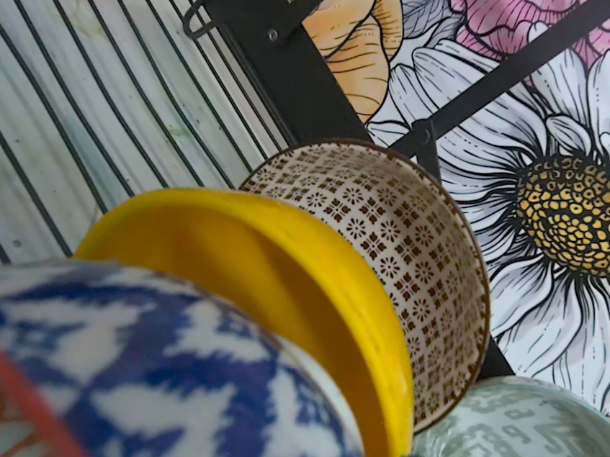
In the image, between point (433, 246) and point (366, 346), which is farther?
point (433, 246)

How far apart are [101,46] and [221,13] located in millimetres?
82

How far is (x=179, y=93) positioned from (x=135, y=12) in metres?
0.047

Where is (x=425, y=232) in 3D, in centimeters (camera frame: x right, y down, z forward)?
(4.5, 0.2, 17.2)

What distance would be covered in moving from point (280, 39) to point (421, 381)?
0.199 m

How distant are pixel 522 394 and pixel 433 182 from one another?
0.430 feet

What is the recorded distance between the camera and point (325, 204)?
18.1 centimetres

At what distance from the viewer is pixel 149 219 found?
0.132 meters

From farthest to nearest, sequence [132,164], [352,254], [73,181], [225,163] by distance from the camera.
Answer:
[225,163] → [132,164] → [73,181] → [352,254]

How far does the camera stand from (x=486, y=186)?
0.370 m

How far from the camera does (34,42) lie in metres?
0.225

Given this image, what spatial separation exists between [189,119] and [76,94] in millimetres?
56

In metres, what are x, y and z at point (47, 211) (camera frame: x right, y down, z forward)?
(-0.097, -0.007, 0.200)

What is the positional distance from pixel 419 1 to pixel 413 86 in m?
0.060

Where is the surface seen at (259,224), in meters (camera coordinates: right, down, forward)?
(-0.010, -0.001, 0.116)

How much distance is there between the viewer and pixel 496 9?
32.7 centimetres

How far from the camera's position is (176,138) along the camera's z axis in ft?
0.852

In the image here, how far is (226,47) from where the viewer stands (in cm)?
30.4

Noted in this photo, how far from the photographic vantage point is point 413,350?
176mm

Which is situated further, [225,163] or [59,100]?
[225,163]

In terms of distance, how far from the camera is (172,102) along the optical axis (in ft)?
0.877

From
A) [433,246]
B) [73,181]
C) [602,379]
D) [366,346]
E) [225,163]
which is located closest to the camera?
[366,346]

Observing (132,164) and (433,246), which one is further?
(132,164)
